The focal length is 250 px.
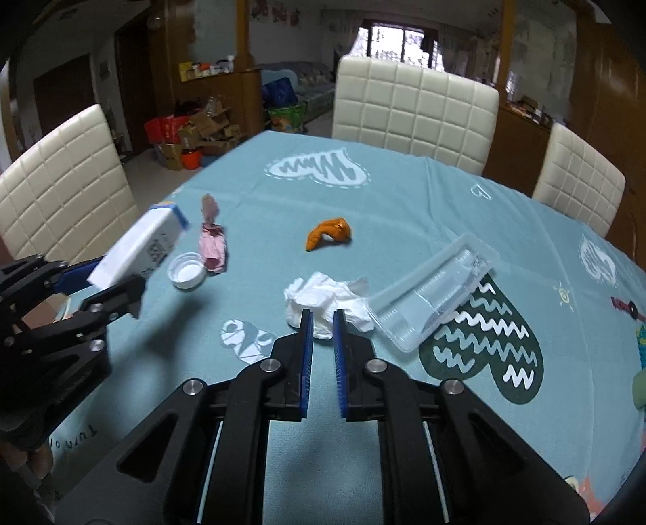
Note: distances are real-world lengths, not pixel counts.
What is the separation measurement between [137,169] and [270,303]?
3153mm

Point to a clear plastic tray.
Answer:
[436,291]

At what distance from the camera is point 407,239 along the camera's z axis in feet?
0.904

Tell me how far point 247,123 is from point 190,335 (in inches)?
88.79

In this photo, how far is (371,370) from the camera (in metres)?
0.074

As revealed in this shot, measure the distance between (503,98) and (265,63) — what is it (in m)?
3.283

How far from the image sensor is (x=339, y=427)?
0.142m

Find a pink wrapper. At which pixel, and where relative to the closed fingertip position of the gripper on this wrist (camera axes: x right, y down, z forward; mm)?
(212,246), offset (-110, -49, 102)

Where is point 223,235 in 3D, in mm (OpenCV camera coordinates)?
(-112, -28, 268)

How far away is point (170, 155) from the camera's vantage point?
6.494 feet

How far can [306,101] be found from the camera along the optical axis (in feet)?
8.578

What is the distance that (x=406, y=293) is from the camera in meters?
0.223

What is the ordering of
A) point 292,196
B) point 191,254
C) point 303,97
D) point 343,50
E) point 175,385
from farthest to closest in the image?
point 343,50 → point 303,97 → point 292,196 → point 191,254 → point 175,385

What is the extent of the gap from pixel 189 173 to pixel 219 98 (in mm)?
762

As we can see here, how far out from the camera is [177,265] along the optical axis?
8.92 inches

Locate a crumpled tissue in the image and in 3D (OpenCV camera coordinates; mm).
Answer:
(319, 293), at (-2, 24, 179)

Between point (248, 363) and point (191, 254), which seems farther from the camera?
point (191, 254)

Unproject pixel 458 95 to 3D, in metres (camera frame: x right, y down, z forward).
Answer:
(0.313, -0.375, 0.416)

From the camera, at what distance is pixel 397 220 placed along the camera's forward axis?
0.300 meters

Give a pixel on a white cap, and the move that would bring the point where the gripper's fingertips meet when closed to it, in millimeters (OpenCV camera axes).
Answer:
(187, 273), offset (-137, -23, 96)

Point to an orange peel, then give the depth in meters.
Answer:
(340, 229), 0.258 meters

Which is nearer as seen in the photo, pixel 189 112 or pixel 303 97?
pixel 189 112
